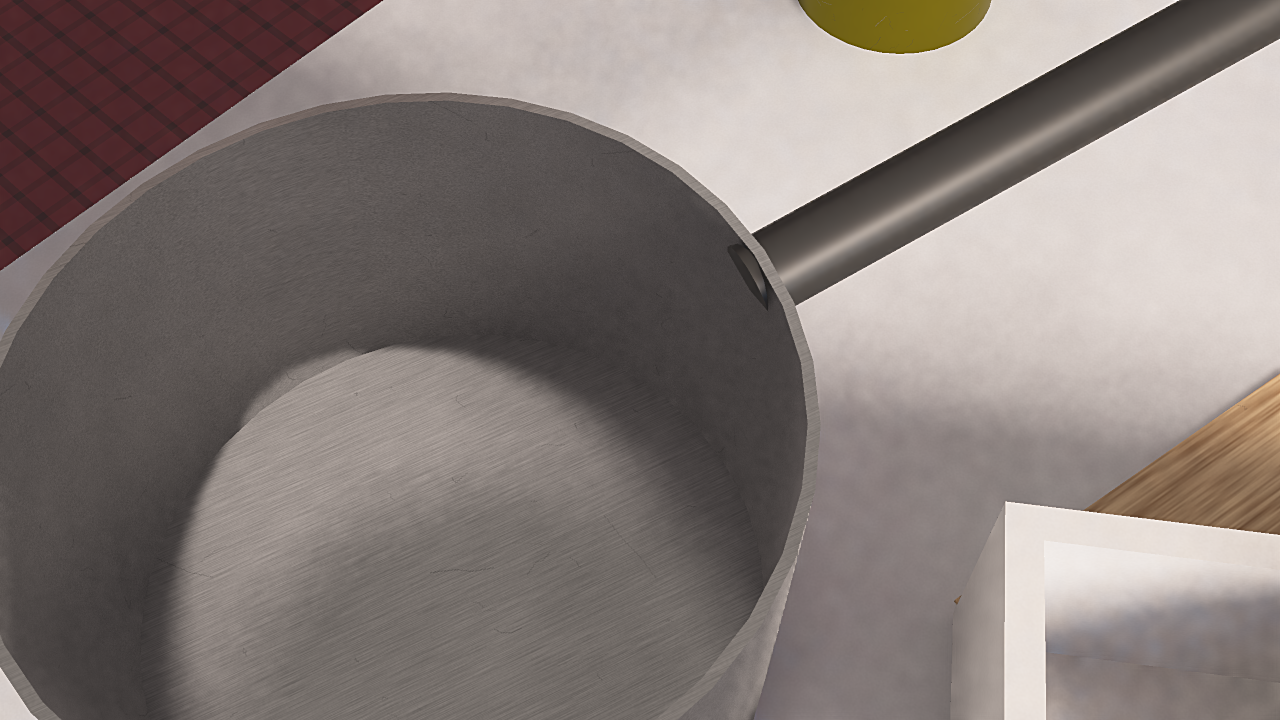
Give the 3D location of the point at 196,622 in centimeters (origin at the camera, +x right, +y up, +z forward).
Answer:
(-13.3, -7.9, 41.3)

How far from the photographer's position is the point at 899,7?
1.707 feet

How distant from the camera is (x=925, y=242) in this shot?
0.49 meters

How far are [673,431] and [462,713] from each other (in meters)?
0.11

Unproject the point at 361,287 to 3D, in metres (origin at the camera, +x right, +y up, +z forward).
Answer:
(-0.088, 0.023, 0.436)

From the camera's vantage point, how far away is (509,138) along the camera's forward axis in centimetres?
38.4

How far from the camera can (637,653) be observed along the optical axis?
1.332 ft

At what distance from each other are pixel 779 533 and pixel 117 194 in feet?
0.94

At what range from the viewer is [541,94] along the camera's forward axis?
1.744ft

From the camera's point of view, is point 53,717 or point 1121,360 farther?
point 1121,360

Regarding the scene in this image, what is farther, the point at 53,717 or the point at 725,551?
the point at 725,551

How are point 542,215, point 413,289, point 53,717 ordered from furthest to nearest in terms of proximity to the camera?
point 413,289
point 542,215
point 53,717

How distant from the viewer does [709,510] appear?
1.413 feet

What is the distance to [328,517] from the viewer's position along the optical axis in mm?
431

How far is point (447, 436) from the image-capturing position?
44.6 cm

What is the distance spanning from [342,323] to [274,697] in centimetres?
12.0

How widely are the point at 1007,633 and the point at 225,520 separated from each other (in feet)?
0.79

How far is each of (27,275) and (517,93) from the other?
0.19 meters

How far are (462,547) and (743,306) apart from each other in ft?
0.41

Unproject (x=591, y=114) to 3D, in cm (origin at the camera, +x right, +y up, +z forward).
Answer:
(-1.9, 9.4, 52.6)

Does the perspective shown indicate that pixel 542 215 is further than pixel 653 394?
No

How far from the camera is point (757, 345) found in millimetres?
367

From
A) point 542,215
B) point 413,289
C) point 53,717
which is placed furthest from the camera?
point 413,289
